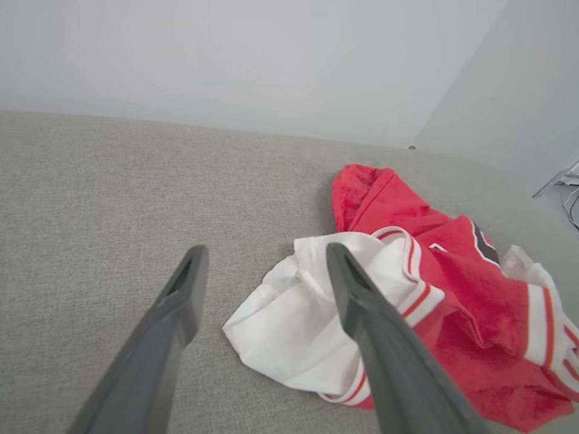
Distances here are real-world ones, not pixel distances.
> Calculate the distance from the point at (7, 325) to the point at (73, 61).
0.431 meters
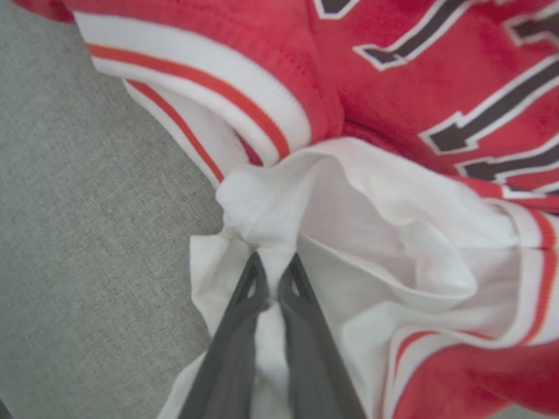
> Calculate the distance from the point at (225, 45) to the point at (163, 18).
0.016 meters
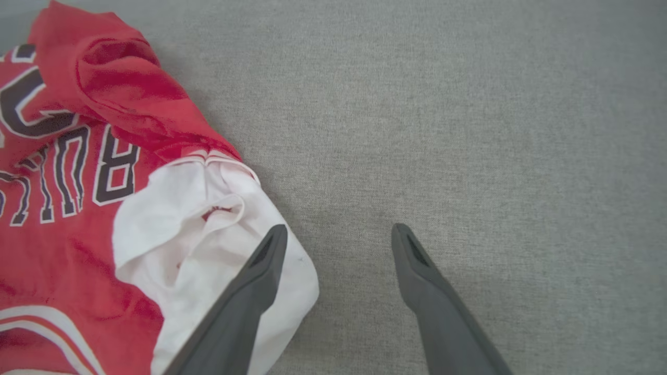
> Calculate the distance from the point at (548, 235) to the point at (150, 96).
0.249 meters
